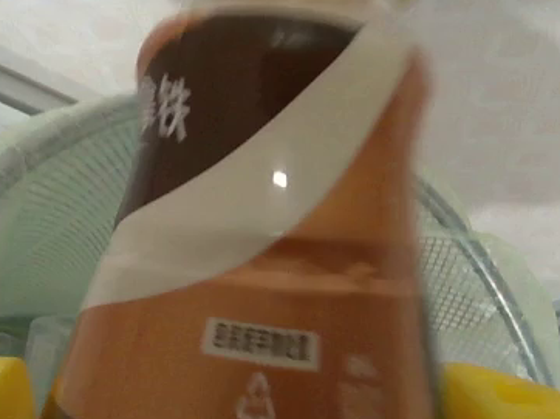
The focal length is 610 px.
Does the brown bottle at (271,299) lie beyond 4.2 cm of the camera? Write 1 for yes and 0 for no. 1
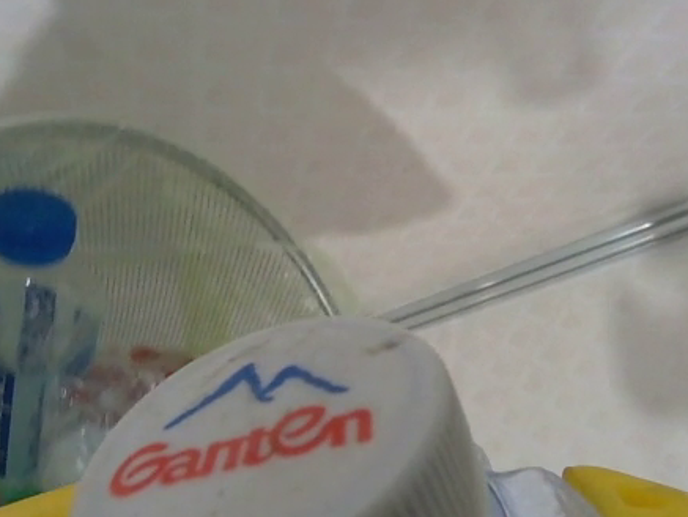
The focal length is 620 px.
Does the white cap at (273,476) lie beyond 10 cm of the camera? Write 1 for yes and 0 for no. 0
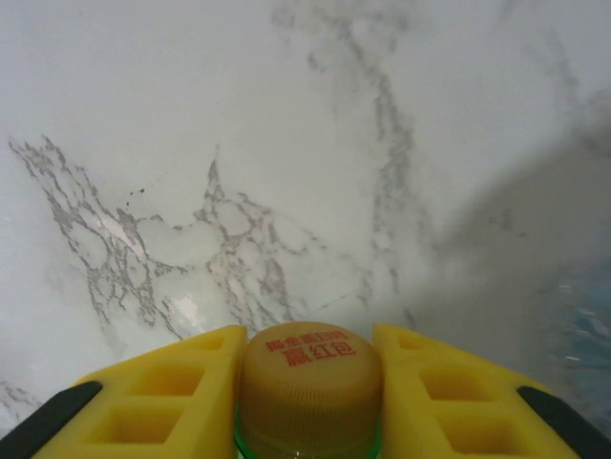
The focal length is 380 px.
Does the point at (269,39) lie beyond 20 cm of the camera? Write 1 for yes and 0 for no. 0
